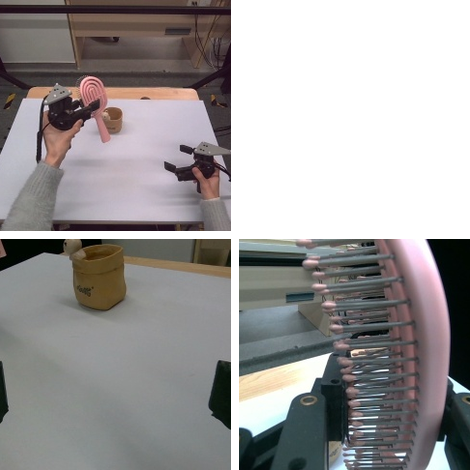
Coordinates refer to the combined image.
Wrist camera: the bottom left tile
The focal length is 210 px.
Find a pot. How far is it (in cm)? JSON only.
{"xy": [99, 277], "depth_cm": 29.0}
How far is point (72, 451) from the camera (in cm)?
16.4
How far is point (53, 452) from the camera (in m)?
0.166
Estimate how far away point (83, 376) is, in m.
0.225
